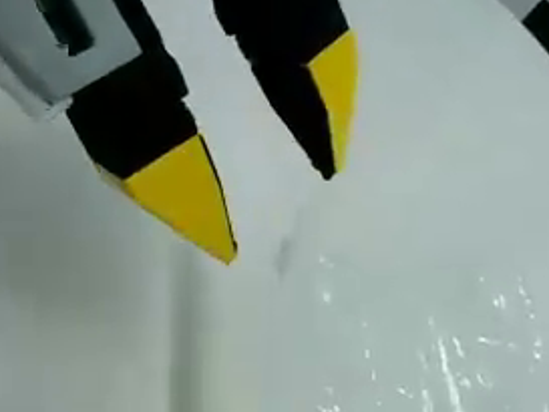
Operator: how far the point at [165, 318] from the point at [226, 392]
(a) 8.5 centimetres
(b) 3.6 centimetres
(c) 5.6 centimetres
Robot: b
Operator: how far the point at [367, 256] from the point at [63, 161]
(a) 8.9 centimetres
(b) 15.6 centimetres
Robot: b
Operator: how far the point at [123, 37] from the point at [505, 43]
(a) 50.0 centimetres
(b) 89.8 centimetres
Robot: b
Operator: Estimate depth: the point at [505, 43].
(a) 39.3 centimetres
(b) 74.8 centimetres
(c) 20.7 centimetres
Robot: b
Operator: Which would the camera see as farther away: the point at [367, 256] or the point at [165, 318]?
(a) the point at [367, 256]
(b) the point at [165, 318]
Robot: a
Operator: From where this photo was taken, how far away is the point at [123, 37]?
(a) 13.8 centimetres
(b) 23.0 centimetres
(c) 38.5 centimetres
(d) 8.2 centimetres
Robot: d
